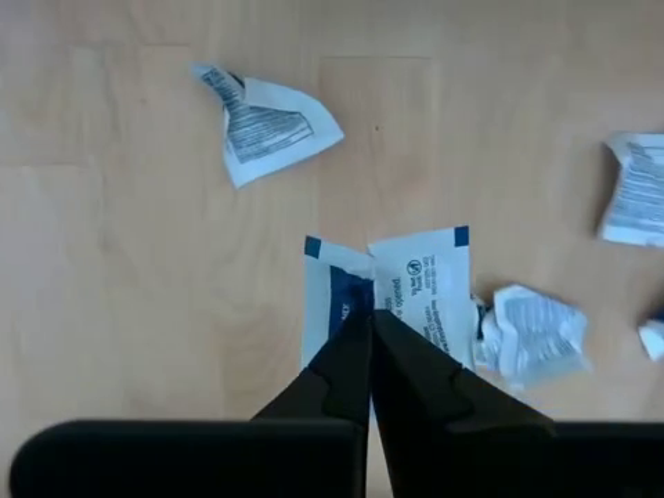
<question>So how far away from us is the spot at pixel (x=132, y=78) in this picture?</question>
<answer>From the viewpoint of this photo, the spot at pixel (x=132, y=78) is 166 mm away.</answer>
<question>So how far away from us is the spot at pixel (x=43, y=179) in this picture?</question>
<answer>From the viewpoint of this photo, the spot at pixel (x=43, y=179) is 176 mm away.</answer>
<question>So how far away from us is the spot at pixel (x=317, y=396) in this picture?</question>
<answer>From the viewpoint of this photo, the spot at pixel (x=317, y=396) is 64 mm away.</answer>
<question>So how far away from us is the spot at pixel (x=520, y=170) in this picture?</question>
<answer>From the viewpoint of this photo, the spot at pixel (x=520, y=170) is 187 mm away.</answer>
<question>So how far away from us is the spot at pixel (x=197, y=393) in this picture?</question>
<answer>From the viewpoint of this photo, the spot at pixel (x=197, y=393) is 214 mm away.</answer>
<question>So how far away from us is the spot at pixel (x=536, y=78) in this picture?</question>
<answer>From the viewpoint of this photo, the spot at pixel (x=536, y=78) is 175 mm away.</answer>
